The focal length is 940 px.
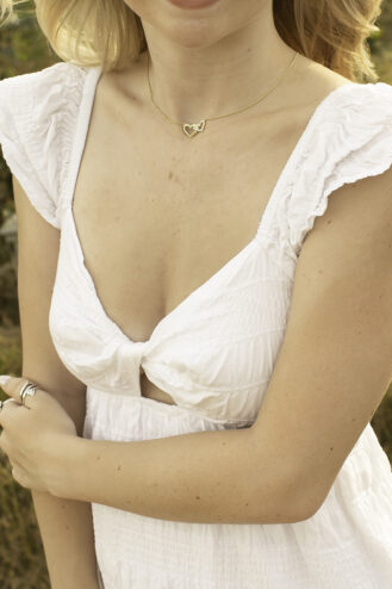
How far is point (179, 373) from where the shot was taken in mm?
1268

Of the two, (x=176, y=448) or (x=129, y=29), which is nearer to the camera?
(x=176, y=448)

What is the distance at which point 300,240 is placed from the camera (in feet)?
3.97

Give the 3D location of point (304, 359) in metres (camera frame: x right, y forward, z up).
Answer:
(0.14, 1.19, -0.08)

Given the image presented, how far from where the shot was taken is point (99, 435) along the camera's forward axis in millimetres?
1457

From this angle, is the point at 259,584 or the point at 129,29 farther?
the point at 129,29

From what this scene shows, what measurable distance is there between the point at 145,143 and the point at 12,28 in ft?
9.92

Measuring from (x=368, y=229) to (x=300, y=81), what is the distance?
0.32m

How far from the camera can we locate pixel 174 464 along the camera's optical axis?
1.29 metres

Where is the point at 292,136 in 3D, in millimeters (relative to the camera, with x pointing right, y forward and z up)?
(135, 1300, 220)

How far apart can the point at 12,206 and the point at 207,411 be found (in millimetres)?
2401

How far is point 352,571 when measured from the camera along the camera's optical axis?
4.51 feet

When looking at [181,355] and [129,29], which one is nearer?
[181,355]

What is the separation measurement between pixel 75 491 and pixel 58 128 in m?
0.59

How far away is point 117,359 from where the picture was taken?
133 cm

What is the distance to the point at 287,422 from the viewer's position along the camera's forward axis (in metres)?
1.21

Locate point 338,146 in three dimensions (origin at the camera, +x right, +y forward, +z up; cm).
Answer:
(18, 119, 19)

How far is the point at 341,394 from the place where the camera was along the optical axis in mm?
1202

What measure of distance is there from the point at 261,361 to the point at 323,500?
20 centimetres

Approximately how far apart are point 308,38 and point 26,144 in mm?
500

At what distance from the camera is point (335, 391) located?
1198 millimetres
